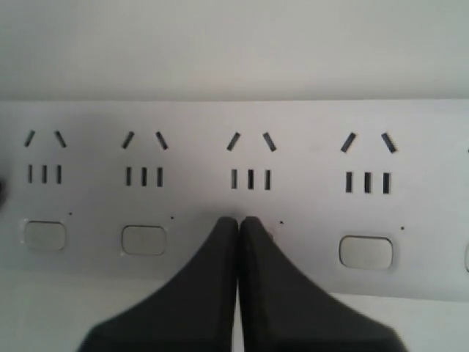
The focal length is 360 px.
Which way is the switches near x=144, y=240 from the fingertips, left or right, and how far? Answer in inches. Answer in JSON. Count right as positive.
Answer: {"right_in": -1.4}
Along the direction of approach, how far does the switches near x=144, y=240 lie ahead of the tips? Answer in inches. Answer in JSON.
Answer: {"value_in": 0.9}
